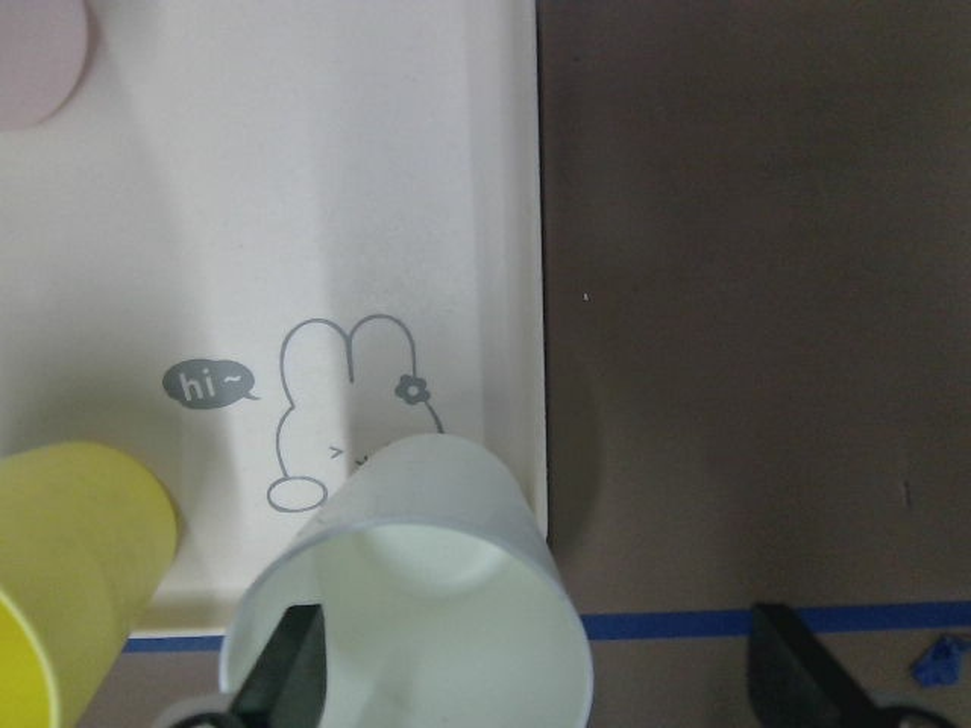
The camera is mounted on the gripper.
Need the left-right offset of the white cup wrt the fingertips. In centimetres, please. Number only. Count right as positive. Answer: -3.3
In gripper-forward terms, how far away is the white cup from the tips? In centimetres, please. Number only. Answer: 7.0
